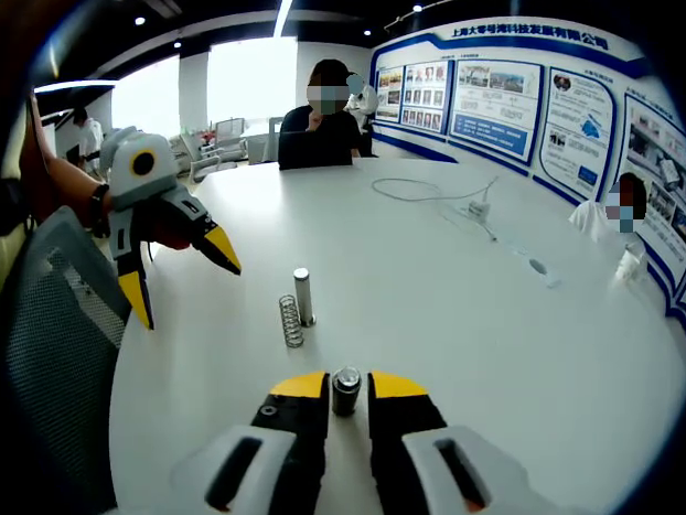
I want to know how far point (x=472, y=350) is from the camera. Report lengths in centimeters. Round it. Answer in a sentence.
The image puts point (x=472, y=350) at a depth of 18cm.
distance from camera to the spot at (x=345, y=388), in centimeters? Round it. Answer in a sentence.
The distance between the lens and the spot at (x=345, y=388) is 10cm.
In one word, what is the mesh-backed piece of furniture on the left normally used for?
Sitting
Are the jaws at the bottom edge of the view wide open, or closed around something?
Closed around something
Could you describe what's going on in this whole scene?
A white table in an office-like room holds a metal pin, a coiled spring and a white cable, while yellow-tipped jaws in the foreground grip a small cylinder. A second yellow-tipped gripper is over the left side of the table. People are around the room, and blue-and-white display boards with Chinese text line the wall on the right.
